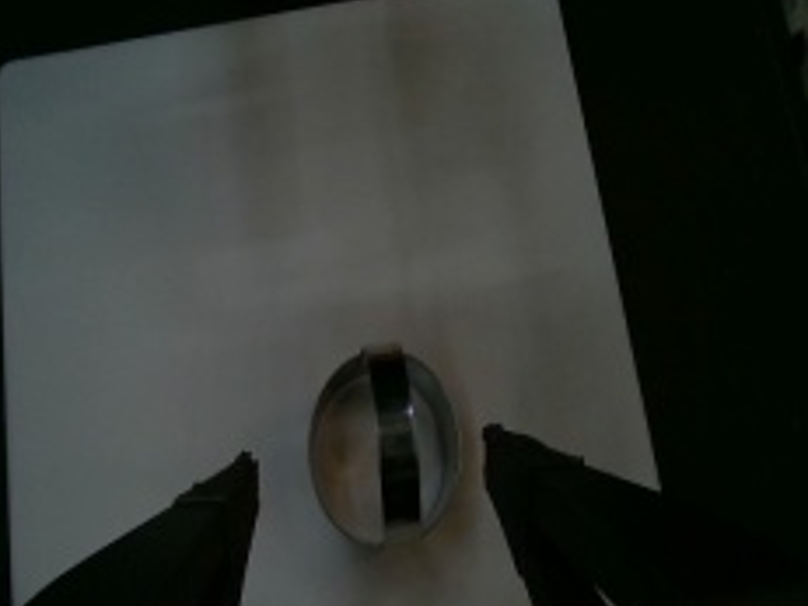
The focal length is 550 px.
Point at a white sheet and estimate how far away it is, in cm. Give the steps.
Pixel: (264, 243)
Endpoints: (9, 416), (638, 394)
Span in the image = sqrt((638 - 9)^2 + (416 - 394)^2) = 629 px
True span ≈ 29.6 cm
Depth = focal length * true span / span in the image = 550 * 29.6 / 629 = 25.9 cm
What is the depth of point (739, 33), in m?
0.296
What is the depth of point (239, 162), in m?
0.275
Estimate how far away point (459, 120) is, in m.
0.280
